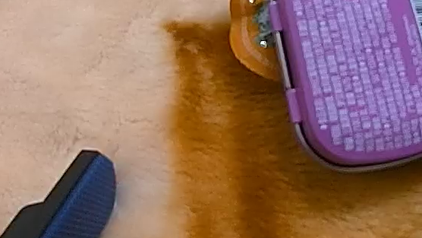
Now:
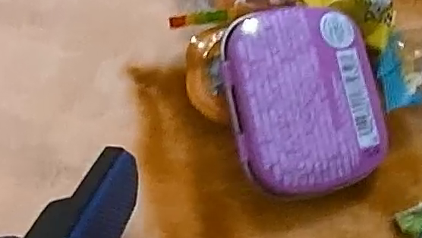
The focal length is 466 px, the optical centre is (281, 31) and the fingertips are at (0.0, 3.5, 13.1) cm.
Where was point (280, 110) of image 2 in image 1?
[341, 56]
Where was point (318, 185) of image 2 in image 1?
[388, 153]
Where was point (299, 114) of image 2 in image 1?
[364, 62]
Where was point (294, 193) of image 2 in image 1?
[358, 162]
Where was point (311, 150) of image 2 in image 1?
[380, 108]
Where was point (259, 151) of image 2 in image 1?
[314, 107]
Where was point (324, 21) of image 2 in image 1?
out of view
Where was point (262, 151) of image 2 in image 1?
[317, 107]
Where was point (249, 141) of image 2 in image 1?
[301, 97]
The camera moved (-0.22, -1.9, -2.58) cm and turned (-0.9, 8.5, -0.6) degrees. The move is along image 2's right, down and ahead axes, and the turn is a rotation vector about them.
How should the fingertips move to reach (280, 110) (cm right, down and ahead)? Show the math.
In image 1: (341, 56)
Lens distortion: small
Corrected for the turn = (341, 56) rotated by (0.9, -8.5, 0.6) degrees = (271, 49)
Shift in y = 49 - 110 = -61 px
Pixels from centre = 49 - 31 = 18 px
Depth = (focal length * move down - pixels from centre * move ahead) / shift = (466 * (-1.9) - 18 * (-2.58)) / (-61) = (-885.4 - (-46.44)) / (-61) = -838.96 / (-61) = 13.8 cm
Right of the camera = (x - centre x) * depth / focal length = (280 - 281) * 13.8 / 466 = 0.0 cm
Down from the camera = (y - centre y) * depth / focal length = (110 - 31) * 13.8 / 466 = 2.3 cm
Offset = (right, down, depth) - fingertips = (0.0, 2.3, 13.8) - (0.0, 3.5, 13.1) = (0.0, -1.2, 0.7) cm
Between the fingers? maybe
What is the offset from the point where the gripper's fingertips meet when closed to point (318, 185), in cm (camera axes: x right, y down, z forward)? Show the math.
In image 1: (388, 153)
Lens distortion: small
Corrected for the turn = (388, 153) rotated by (0.9, -8.5, 0.6) degrees = (316, 143)
Shift in y = 143 - 185 = -42 px
Pixels from centre = 143 - 31 = 112 px
Depth = (focal length * move down - pixels from centre * move ahead) / shift = (466 * (-1.9) - 112 * (-2.58)) / (-42) = (-885.4 - (-288.96)) / (-42) = -596.44 / (-42) = 14.2 cm
Right of the camera: about 1.2 cm
Down from the camera: about 4.9 cm
Offset = (right, down, depth) - fingertips = (1.2, 4.9, 14.2) - (0.0, 3.5, 13.1) = (1.2, 1.4, 1.1) cm
Between the fingers? maybe
